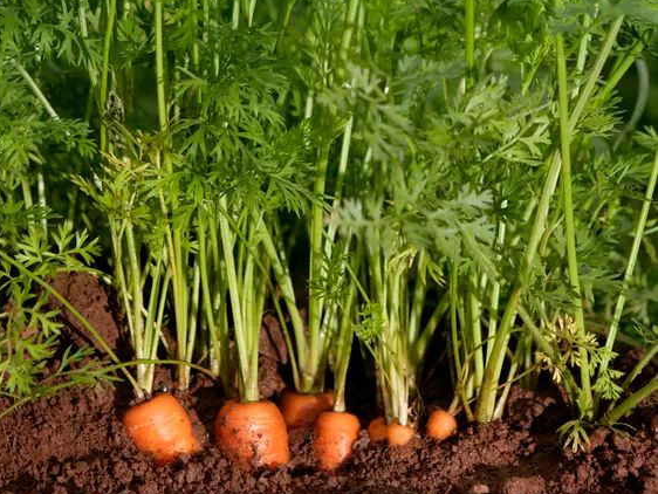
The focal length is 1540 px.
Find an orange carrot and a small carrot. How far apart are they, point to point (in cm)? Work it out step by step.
Orange carrot: at (253, 433), depth ≈ 80.0 cm
Small carrot: at (160, 429), depth ≈ 80.2 cm
Offset across the image ≈ 4.8 cm
Depth offset = 80.2 - 80.0 = 0.2 cm
Straight-line distance = √(offset across the image² + depth offset²) = √(4.8² + 0.2²) = 4.8 cm
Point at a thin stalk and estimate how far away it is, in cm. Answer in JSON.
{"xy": [542, 214], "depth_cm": 75.9}
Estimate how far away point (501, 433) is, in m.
0.812
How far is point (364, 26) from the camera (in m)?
0.788
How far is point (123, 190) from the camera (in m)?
0.774
